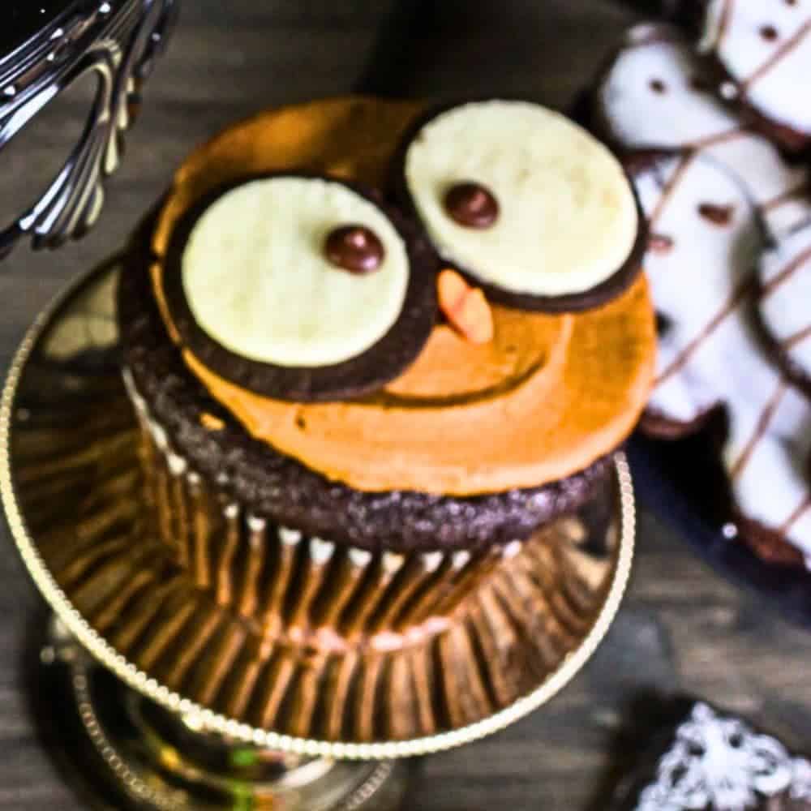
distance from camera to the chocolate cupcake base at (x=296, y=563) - 32.2 cm
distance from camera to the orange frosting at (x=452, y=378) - 30.6 cm
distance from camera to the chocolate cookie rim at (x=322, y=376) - 29.2 cm
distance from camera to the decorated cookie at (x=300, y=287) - 29.9 cm
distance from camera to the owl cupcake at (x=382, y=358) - 29.5 cm
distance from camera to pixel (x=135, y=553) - 35.2 cm
